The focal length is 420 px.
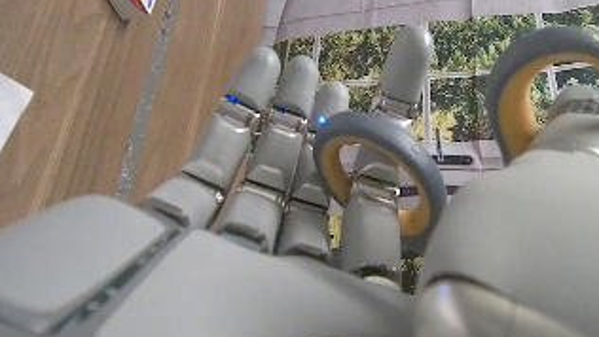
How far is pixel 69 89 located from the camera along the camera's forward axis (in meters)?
0.357

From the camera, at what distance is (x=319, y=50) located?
0.776m

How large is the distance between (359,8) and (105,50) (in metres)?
0.521

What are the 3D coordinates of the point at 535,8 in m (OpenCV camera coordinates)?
(0.416, -0.261, 0.675)

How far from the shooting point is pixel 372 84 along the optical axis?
2.311ft

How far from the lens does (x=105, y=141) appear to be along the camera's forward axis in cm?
39.3

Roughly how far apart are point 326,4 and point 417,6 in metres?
0.181

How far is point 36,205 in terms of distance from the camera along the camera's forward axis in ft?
1.061

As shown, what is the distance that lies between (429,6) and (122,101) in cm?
55.9

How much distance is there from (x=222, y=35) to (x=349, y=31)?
245 mm

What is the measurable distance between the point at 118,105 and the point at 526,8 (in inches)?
25.74

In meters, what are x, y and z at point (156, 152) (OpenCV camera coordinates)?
(-0.142, -0.016, 0.469)

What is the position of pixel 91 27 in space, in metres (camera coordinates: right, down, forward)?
(-0.168, -0.110, 0.386)

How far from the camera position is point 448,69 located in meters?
0.671

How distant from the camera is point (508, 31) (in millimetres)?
668

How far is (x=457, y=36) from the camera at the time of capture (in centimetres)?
69.3

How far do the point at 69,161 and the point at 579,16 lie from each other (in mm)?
740

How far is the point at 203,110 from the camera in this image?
0.578 metres
